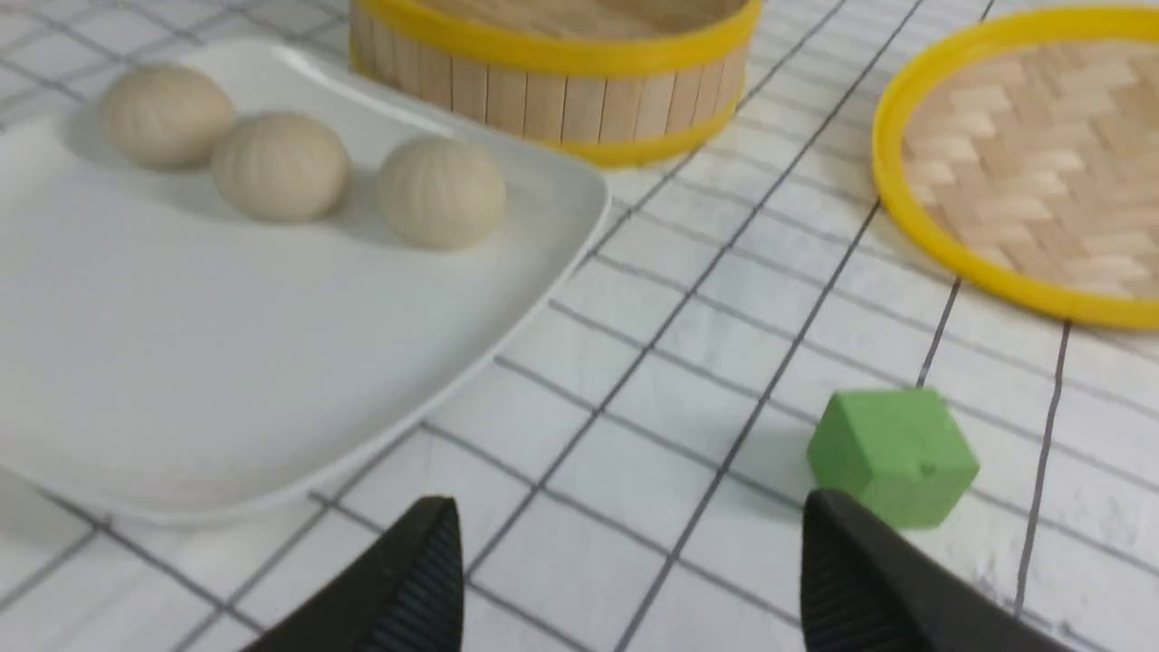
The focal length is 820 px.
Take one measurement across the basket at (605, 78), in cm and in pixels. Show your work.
Physical size: about 18.3 cm
Opposite edges: (386, 83), (742, 83)
Apparent size = 742 - 386 = 356 px
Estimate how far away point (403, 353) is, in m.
0.295
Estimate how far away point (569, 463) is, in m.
0.272
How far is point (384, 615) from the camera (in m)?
0.084
